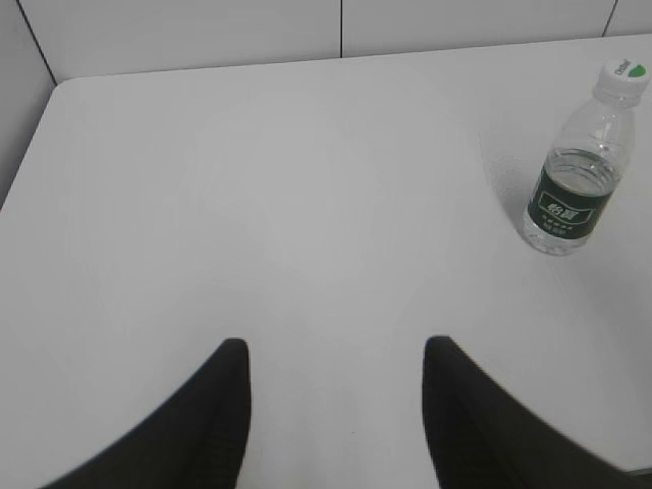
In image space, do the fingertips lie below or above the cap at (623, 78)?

Below

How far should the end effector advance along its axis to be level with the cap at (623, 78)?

277 mm

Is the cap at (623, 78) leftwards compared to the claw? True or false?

False

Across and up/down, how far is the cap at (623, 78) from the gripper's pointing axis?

208 mm to the right; 46 mm up

